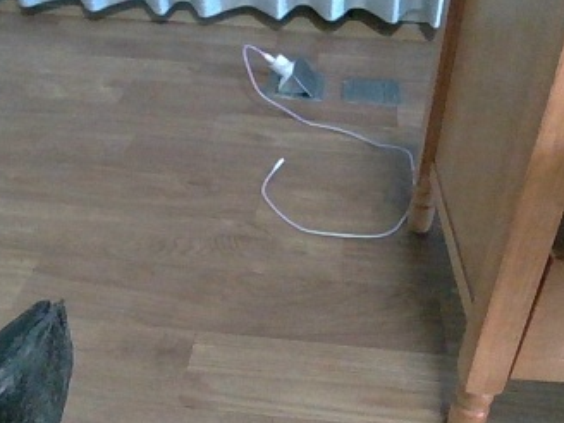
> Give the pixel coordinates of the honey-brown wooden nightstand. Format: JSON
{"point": [514, 97]}
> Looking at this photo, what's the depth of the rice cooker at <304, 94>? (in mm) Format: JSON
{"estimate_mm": null}
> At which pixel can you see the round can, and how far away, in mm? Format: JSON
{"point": null, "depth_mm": null}
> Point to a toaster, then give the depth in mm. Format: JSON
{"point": null, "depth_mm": null}
